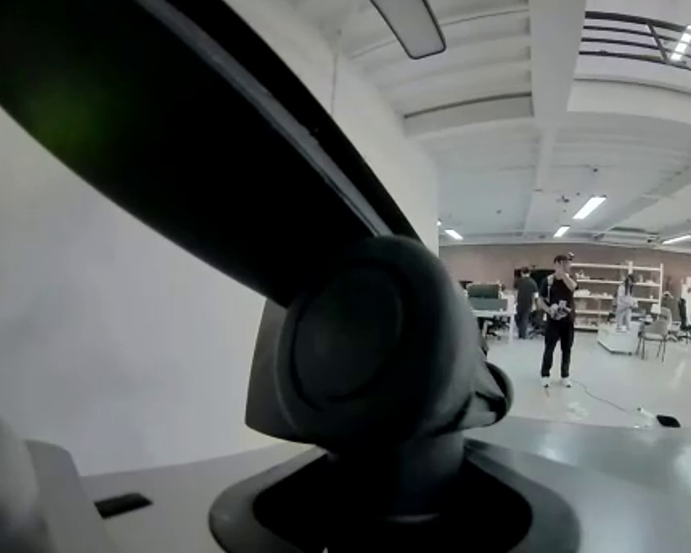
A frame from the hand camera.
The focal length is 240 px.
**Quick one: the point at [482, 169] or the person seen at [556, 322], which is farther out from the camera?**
point at [482, 169]

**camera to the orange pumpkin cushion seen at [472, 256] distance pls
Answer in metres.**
orange pumpkin cushion not visible

